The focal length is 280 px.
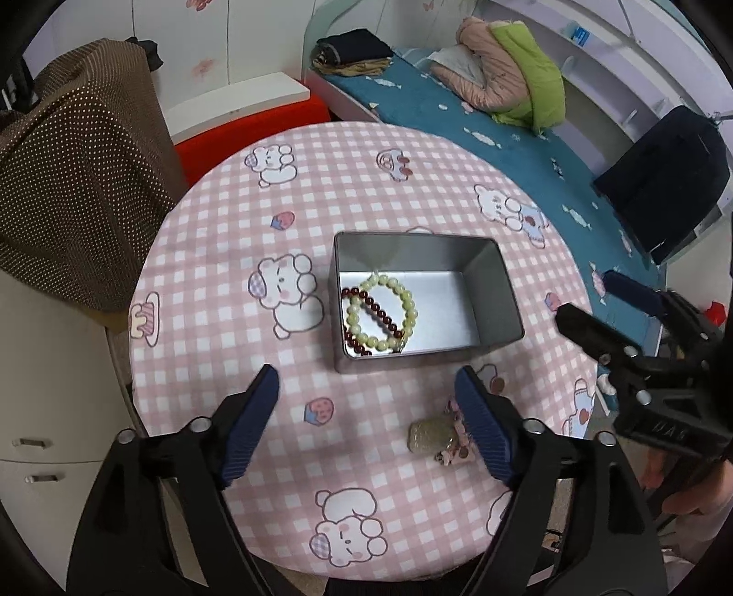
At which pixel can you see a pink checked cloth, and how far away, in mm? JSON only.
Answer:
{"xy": [348, 193], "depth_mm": 304}

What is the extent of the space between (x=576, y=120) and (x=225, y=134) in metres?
1.826

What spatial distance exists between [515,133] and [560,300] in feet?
3.844

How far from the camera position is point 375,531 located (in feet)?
0.564

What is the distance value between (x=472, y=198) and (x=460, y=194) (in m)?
0.018

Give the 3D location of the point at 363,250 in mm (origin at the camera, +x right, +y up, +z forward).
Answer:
(-3, 36, 226)

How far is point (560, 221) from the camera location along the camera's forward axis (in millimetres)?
820

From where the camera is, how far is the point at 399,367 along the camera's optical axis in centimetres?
21.8

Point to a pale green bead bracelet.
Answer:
(410, 314)

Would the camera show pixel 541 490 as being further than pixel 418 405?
No

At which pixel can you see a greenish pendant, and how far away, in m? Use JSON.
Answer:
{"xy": [433, 436], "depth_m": 0.216}

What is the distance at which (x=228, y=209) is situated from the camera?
268 mm

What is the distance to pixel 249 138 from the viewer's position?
913 millimetres

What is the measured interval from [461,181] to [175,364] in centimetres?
39.9

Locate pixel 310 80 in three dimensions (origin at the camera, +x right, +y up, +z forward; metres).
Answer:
(-0.273, 1.028, 1.041)

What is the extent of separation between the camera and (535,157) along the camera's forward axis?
98.8 centimetres

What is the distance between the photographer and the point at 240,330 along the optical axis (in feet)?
0.728

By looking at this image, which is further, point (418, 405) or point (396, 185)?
point (396, 185)

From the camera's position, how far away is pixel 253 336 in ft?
0.728

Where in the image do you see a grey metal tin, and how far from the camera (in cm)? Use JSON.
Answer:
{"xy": [497, 294], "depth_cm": 22.9}

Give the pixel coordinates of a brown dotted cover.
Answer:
(78, 165)

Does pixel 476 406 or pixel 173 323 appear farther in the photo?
pixel 173 323
